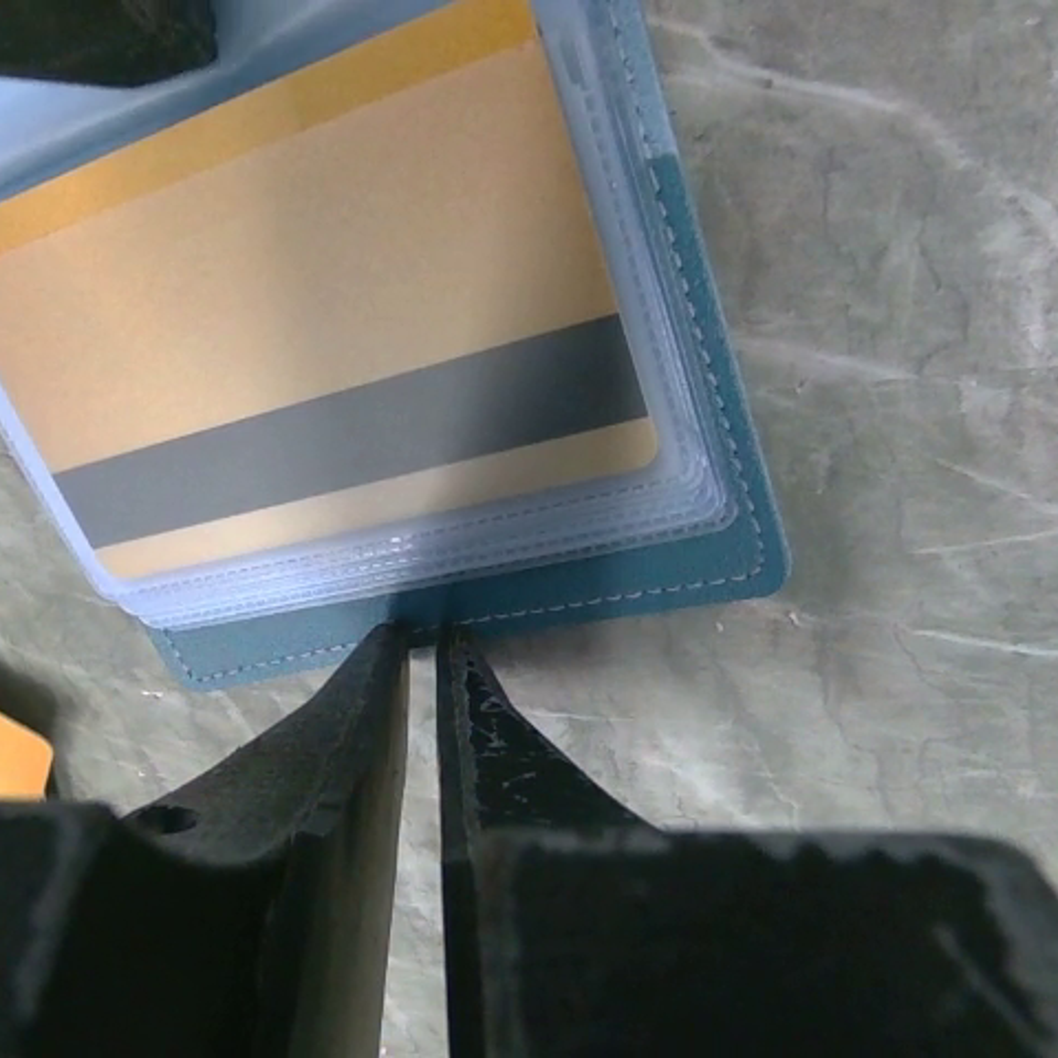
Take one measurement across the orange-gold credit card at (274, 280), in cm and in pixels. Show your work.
Physical span: about 5.7 cm
Edge pixels: (223, 103), (347, 531)
Span in the image = sqrt((347 - 223)^2 + (531 - 103)^2) = 446 px
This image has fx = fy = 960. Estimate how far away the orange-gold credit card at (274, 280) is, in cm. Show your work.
Distance = focal length * physical span / span in the image = 960 * 5.7 / 446 = 12.3 cm
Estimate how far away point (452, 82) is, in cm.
10.5
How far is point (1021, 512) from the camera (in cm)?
11.9
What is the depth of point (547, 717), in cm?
15.4
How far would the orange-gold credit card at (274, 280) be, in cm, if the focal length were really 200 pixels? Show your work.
Distance = focal length * physical span / span in the image = 200 * 5.7 / 446 = 2.6 cm
